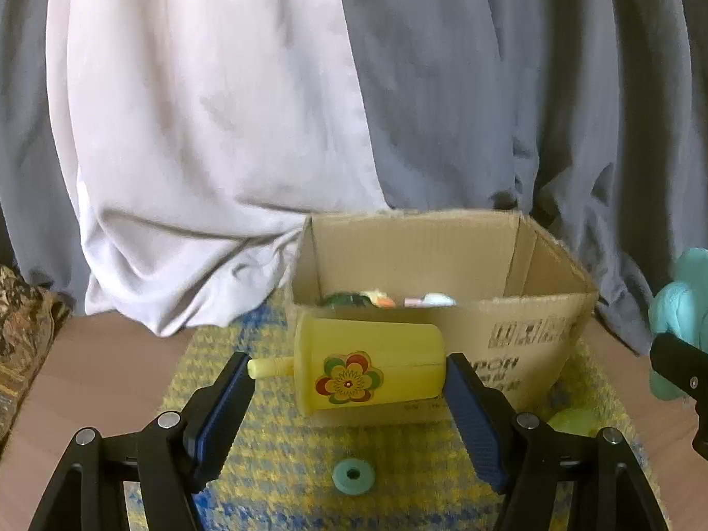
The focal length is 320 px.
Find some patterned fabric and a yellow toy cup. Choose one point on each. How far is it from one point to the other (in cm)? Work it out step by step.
Patterned fabric: at (280, 529), depth ≈ 19.3 cm
Yellow toy cup: at (344, 363), depth ≈ 10.7 cm
Gap across the image ≈ 18.4 cm
Depth gap = 19.3 − 10.7 = 8.6 cm
Total distance = √(gap across the image² + depth gap²) = √(18.4² + 8.6²) = 20.3 cm
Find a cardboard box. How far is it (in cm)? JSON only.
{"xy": [418, 258], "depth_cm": 33.8}
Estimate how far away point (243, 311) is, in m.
0.421
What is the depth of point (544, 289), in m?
0.270
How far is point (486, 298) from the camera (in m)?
0.364
